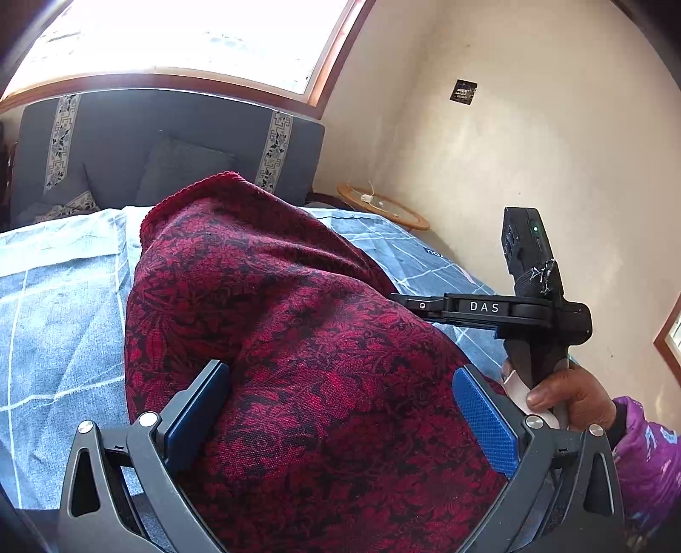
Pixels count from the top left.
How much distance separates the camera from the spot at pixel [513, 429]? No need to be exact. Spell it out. Sixty millimetres.
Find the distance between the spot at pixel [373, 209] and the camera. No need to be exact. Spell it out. One thousand two hundred seventeen millimetres.
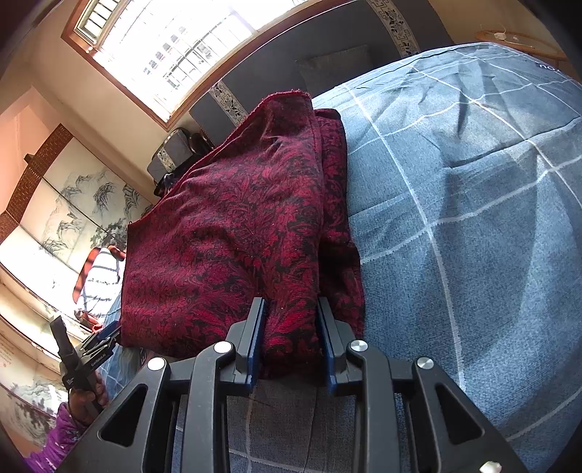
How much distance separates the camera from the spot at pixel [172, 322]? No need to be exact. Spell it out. One hundred forty-three millimetres.
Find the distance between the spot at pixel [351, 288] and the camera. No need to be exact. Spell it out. One hundred seventeen millimetres.
